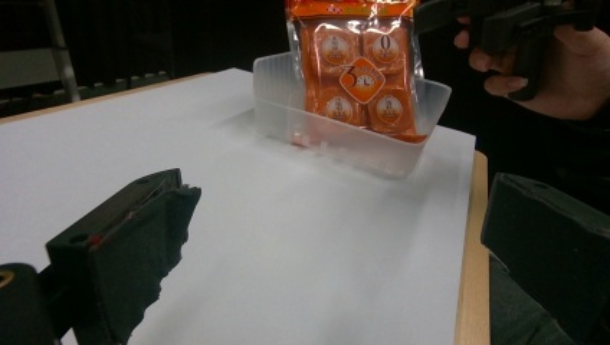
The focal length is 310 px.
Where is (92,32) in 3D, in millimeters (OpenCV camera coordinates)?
(-1386, -917, 2019)

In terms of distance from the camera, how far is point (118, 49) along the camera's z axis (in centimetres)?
218.8

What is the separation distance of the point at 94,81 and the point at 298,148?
233.7 cm

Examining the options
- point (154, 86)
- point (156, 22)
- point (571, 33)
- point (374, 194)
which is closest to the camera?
point (571, 33)

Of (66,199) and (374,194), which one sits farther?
(374,194)

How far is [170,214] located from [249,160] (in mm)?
290

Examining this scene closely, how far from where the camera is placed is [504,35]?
8.45 inches

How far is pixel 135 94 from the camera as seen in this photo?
49.7 cm

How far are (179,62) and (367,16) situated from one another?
4.620ft

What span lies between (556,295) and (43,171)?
1.261 ft

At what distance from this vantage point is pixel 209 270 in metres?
0.226

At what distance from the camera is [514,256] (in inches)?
3.22

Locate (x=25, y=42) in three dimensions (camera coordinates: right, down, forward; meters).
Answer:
(-1.377, -0.642, 1.527)

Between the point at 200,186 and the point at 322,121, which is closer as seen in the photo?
the point at 200,186

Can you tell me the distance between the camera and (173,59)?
5.056 feet

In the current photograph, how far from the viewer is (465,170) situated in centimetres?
41.7

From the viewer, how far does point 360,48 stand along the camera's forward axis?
0.378m
